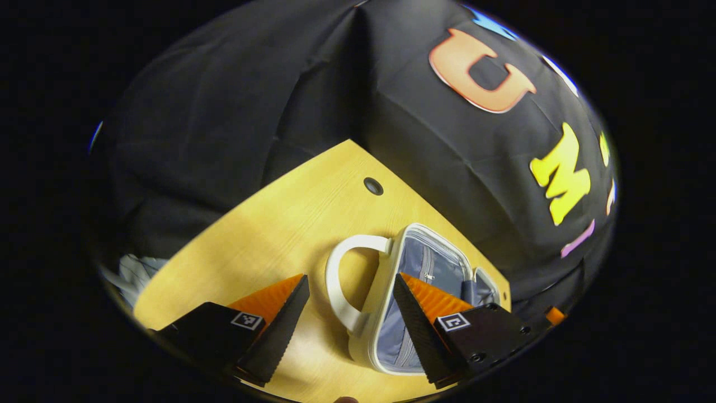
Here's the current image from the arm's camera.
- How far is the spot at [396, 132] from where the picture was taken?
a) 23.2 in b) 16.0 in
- b
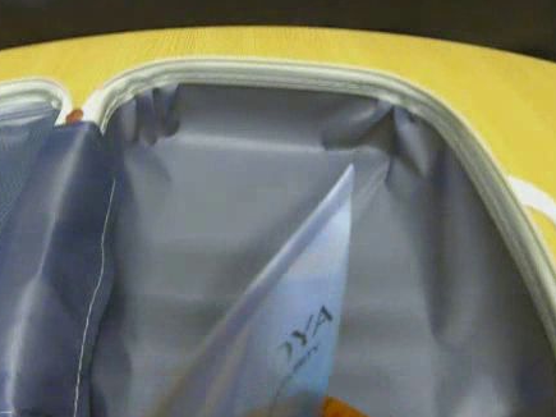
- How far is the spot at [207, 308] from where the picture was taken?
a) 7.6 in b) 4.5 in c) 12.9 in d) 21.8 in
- a
